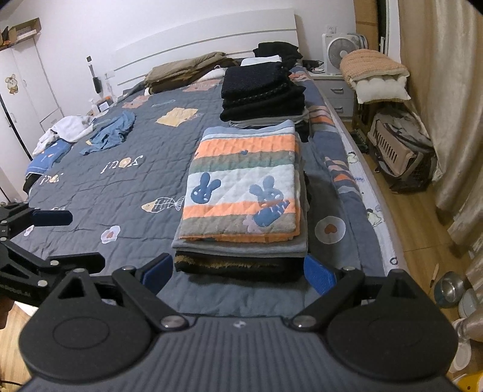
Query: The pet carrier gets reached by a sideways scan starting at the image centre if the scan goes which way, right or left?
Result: Right
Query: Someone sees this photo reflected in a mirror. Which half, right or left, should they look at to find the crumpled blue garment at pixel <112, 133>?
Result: Right
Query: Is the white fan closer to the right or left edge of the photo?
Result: Right
